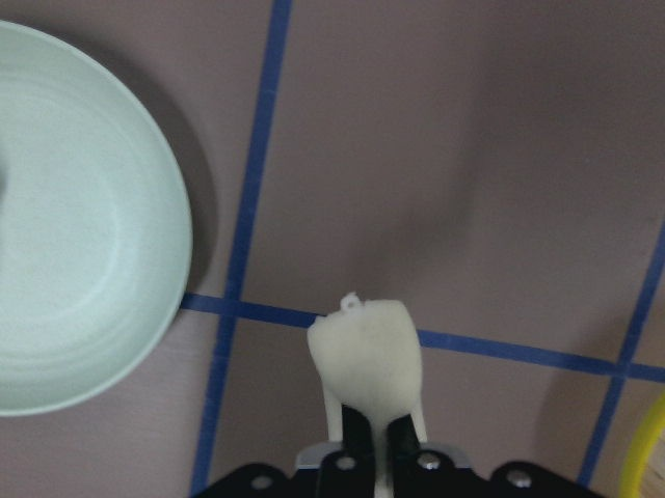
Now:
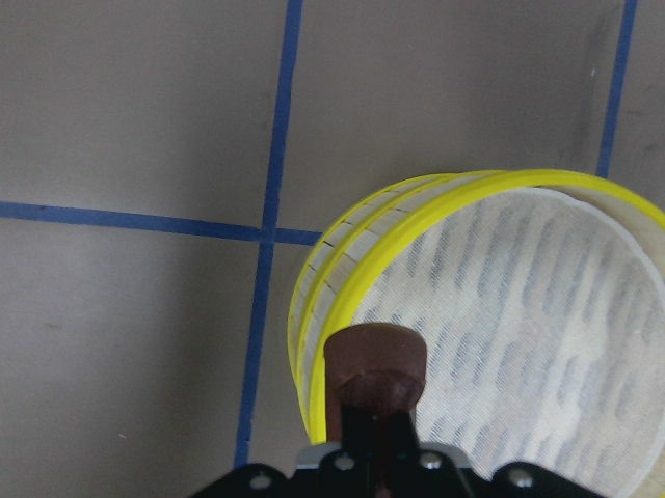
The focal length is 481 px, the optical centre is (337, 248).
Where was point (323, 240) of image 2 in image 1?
out of view
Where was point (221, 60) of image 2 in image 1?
[612, 185]
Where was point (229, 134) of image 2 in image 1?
[604, 263]
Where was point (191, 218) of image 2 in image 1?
[548, 348]
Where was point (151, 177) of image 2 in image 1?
[515, 305]
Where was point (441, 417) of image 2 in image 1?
out of view
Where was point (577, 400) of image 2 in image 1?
out of view
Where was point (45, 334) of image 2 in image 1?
hidden
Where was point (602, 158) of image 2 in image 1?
out of view
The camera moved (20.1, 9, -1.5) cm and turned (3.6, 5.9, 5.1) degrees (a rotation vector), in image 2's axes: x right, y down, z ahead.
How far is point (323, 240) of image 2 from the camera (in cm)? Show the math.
Match in image 1: out of view, so can't triangulate
Estimated depth ≈ 32.1 cm
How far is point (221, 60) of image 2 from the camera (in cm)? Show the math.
Match in image 1: (612, 185)
Lens distortion: small
Corrected for the turn = (612, 185) rotated by (-3.6, -5.9, -5.1) degrees = (543, 197)
Parallax in x = 543 - 221 = 322 px
Pixels from centre = 543 - 337 = 206 px
Depth = (focal length × move right - pixels from centre × move ahead) / parallax = (481 × 20.1 - 206 × (-1.5)) / 322 = (9668.1 - (-309)) / 322 = 9977.1 / 322 = 31.0 cm
